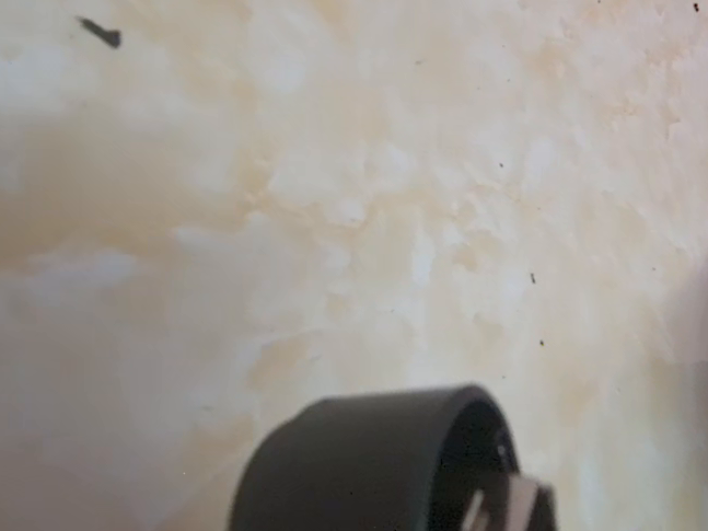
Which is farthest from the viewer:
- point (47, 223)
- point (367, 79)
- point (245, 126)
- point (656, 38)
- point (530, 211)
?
point (656, 38)

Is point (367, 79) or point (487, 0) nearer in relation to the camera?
point (367, 79)

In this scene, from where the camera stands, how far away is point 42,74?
131 mm

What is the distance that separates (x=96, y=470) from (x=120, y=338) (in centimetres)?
1.9

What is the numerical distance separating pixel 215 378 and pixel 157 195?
32mm

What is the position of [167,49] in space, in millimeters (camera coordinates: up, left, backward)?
(38, 33, -147)

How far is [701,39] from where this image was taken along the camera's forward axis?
1.232 feet

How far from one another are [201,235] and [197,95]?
26 mm

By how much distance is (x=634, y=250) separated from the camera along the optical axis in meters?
0.260

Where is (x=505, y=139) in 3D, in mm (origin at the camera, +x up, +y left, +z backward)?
(36, -47, -218)

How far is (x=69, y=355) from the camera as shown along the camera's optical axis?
125mm

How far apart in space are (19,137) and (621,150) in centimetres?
21.2

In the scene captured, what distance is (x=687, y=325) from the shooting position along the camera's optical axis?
0.909 feet

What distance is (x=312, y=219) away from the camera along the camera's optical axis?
16.1cm

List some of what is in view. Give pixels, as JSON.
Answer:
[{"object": "rounded black cover", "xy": [340, 520]}]

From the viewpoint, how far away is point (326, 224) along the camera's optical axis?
0.164 meters

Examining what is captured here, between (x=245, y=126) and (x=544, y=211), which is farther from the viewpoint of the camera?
(x=544, y=211)

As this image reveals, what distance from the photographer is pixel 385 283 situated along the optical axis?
0.563 ft
